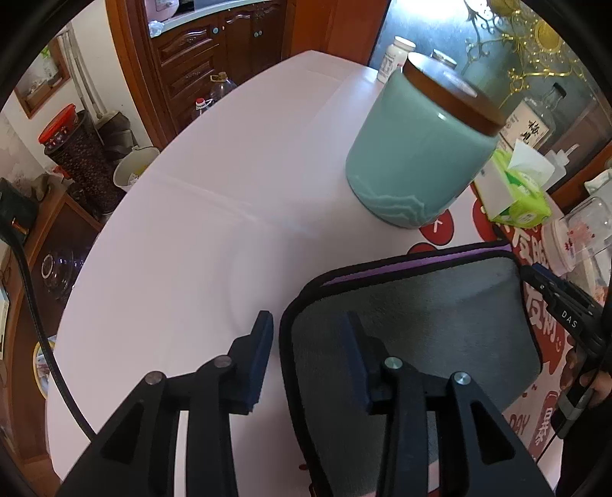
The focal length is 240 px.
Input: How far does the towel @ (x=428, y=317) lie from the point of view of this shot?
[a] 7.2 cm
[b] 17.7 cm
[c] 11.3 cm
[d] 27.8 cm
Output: [b]
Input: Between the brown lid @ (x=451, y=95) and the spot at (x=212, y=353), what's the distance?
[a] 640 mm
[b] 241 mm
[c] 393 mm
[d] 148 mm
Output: [b]
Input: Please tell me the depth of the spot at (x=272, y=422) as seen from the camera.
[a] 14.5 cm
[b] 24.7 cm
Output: [a]
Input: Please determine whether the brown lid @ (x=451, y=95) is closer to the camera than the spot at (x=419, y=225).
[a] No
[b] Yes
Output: [b]
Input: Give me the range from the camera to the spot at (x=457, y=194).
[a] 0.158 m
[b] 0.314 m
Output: [a]
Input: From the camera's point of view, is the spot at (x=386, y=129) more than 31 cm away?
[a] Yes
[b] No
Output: [b]
